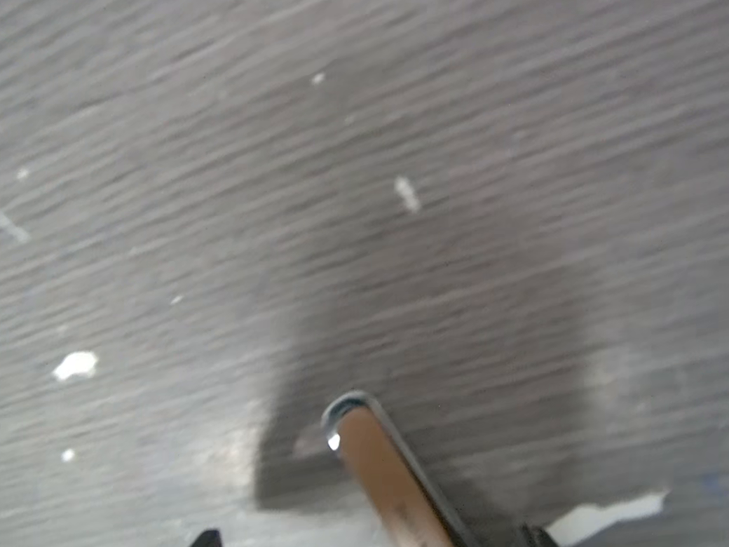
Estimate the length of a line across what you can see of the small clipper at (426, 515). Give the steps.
Real span: about 1.3 cm
Endpoints: (392, 540), (447, 502)
Span in pixels = sqrt((447 - 392)^2 + (540 - 502)^2) = 67 px
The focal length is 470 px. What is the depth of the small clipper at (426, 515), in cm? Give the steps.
Depth = focal length * real span / span in pixels = 470 * 1.3 / 67 = 9.1 cm
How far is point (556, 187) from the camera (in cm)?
8.1
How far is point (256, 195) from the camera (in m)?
0.09
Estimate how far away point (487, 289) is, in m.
0.09
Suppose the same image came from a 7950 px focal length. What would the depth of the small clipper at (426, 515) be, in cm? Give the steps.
Depth = focal length * real span / span in pixels = 7950 * 1.3 / 67 = 154.3 cm
